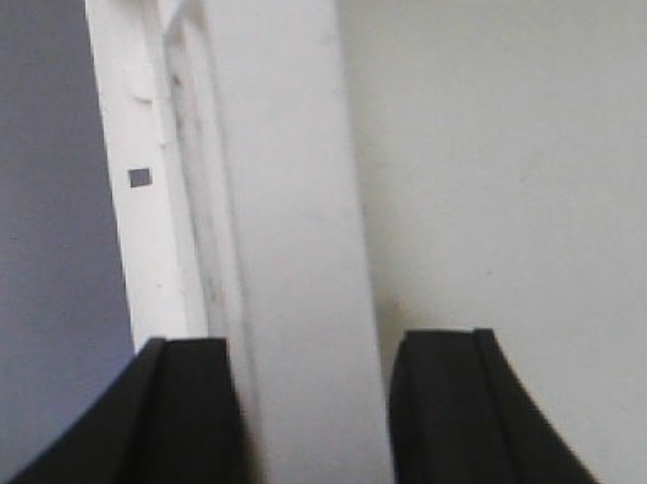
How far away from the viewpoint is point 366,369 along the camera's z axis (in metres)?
0.091

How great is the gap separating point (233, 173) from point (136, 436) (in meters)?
0.029

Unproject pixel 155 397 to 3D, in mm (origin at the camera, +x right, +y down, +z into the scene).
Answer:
(-19, 18, 98)

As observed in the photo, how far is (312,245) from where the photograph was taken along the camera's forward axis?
91mm

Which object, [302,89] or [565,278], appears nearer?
[302,89]

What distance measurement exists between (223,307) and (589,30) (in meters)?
0.275

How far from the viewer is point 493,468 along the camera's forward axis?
8.2cm

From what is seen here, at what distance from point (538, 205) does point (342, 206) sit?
27.1cm

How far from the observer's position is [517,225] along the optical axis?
1.142 feet

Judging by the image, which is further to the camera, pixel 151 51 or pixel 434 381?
pixel 151 51

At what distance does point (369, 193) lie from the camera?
0.343 m

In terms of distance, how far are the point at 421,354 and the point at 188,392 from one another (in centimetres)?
2.8

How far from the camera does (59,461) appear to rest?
0.082m

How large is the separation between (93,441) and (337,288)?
0.030 meters

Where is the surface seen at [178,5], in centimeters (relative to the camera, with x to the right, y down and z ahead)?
(-2.4, -3.9, 13.3)

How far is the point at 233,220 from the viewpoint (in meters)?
0.092

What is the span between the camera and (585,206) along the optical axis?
13.77 inches

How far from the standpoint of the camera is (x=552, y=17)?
0.329 m

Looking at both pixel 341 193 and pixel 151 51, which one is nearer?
pixel 341 193

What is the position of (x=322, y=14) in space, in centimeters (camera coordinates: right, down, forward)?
(0.0, -2.6, 9.2)

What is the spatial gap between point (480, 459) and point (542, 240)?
283mm
